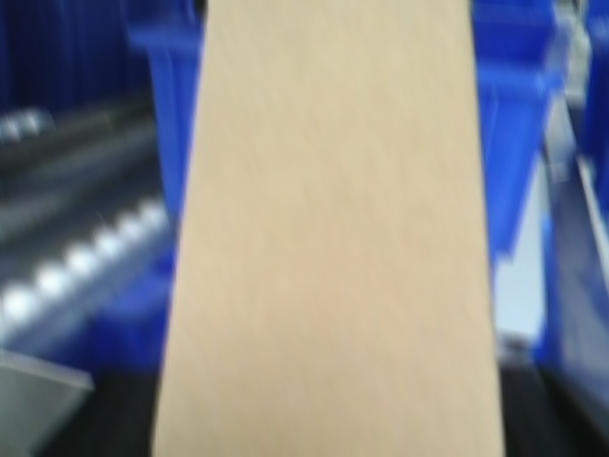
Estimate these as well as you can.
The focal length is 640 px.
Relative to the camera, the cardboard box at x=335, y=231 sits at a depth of 9.5 cm.
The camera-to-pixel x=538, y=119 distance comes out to 47.0 cm.
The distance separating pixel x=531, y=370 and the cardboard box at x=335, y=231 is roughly 4.2 cm.
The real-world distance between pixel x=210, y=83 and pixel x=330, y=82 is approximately 1.9 cm.
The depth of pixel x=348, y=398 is 8.8 cm.
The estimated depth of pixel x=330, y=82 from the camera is 10.2 cm.
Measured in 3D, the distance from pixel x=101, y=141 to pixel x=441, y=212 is 71.1 cm.
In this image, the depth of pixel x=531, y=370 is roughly 10.6 cm.
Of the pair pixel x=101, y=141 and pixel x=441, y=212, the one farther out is pixel x=101, y=141.
